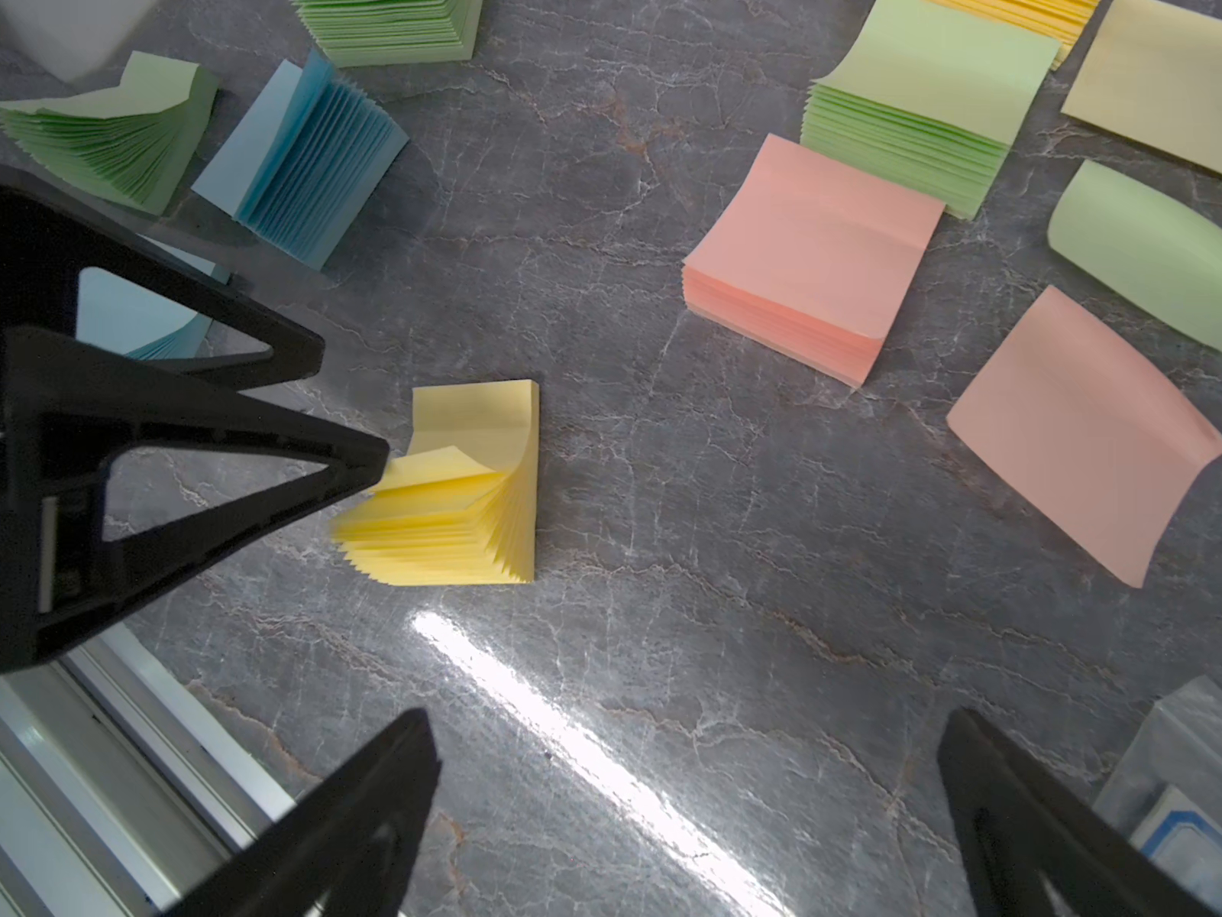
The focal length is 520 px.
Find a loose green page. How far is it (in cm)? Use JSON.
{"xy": [1153, 262], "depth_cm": 19.4}
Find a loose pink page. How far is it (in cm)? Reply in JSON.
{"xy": [1081, 427], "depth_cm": 18.5}
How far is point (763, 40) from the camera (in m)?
0.24
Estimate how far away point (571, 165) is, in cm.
24.7
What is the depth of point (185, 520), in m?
0.13
